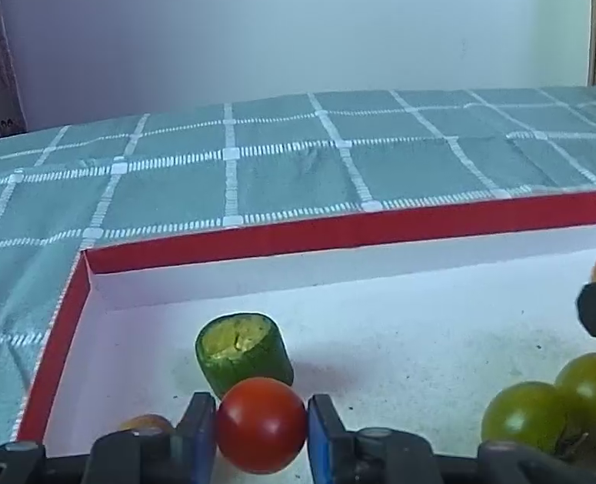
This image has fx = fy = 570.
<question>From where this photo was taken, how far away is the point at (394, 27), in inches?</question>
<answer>Its depth is about 40.8 inches.</answer>
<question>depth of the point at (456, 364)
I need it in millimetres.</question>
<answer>229 millimetres.</answer>
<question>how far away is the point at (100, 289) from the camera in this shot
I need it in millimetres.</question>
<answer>Somewhere near 267 millimetres.</answer>
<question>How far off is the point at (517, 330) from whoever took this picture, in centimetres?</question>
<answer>Roughly 24.5 centimetres.</answer>
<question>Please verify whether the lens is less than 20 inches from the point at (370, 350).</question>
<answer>Yes.</answer>
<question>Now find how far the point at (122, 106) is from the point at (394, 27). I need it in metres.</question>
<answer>Roughly 0.595 metres in a straight line.</answer>
